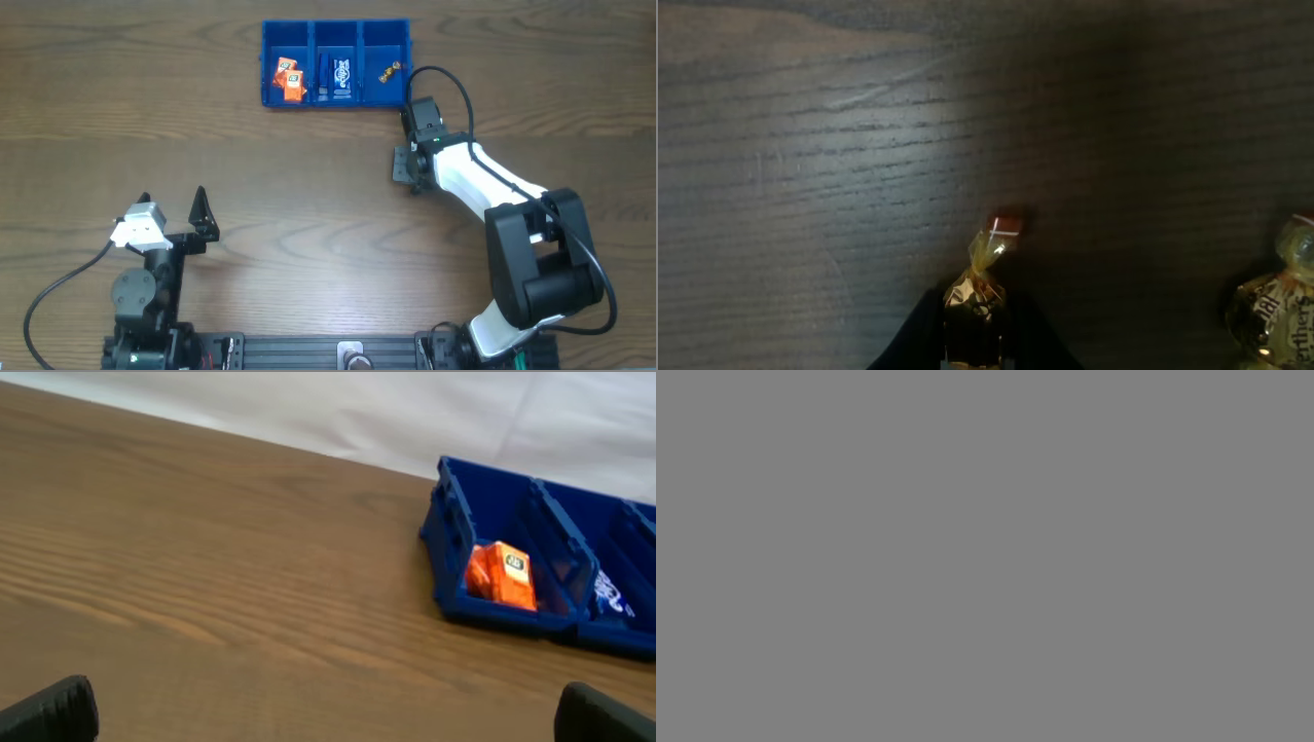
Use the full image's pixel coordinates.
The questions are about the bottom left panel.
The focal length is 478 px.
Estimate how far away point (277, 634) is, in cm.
33.9
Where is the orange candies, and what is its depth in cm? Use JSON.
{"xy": [504, 576], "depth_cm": 38.3}
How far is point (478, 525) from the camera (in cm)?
49.8
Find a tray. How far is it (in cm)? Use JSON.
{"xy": [548, 569], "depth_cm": 40.2}
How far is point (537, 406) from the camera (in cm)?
55.7
